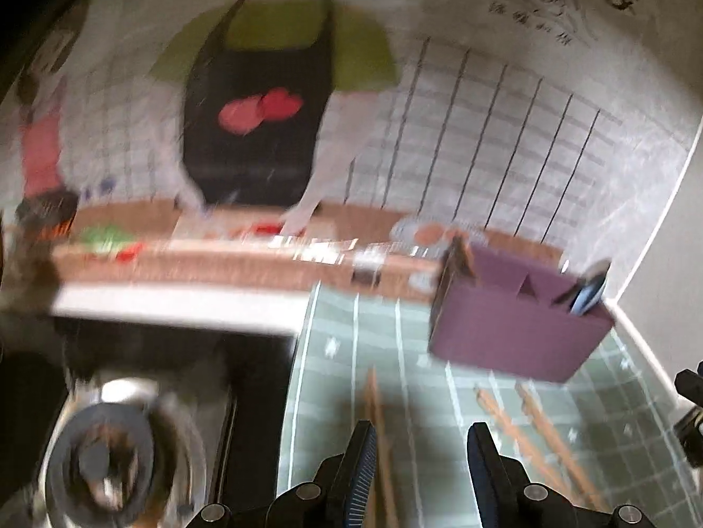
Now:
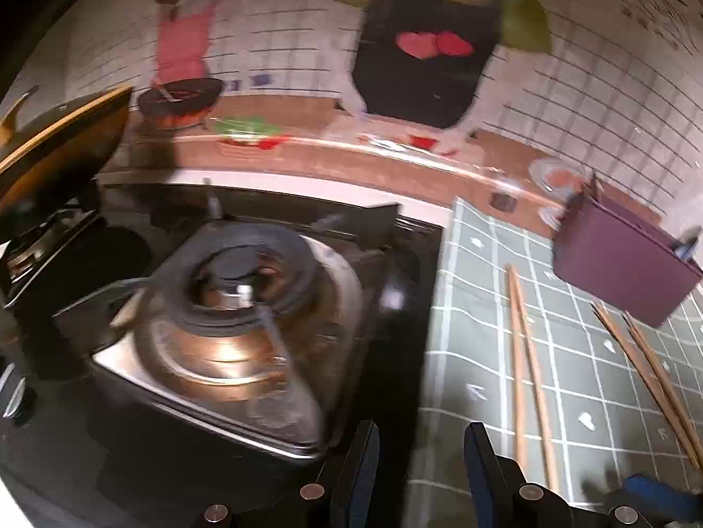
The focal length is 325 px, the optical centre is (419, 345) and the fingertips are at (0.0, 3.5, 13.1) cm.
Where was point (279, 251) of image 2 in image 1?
[126, 432]
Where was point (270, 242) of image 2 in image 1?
[118, 421]
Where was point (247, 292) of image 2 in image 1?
[114, 489]
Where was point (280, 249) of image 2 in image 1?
[127, 430]
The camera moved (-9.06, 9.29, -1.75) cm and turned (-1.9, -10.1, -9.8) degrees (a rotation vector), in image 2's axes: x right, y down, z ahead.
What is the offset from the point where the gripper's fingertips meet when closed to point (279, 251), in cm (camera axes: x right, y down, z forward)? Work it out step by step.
In image 1: (126, 432)
Lens distortion: too large to triangulate
Estimated depth ≈ 21.2 cm
Right of the camera ≈ -10.1 cm
Down from the camera ≈ -6.7 cm
From the fingertips = (right, down, depth) - fingertips = (-10.1, -6.7, 21.2) - (0.0, 3.5, 13.1) = (-10.1, -10.2, 8.1) cm
If I closed now, would that point be between the fingertips? no
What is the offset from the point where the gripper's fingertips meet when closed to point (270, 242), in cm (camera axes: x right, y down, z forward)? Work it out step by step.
In image 1: (118, 421)
Lens distortion: too large to triangulate
Estimated depth ≈ 21.6 cm
Right of the camera ≈ -11.2 cm
Down from the camera ≈ -7.7 cm
From the fingertips = (right, down, depth) - fingertips = (-11.2, -7.7, 21.6) - (0.0, 3.5, 13.1) = (-11.2, -11.2, 8.5) cm
If I closed now, would that point be between the fingertips? no
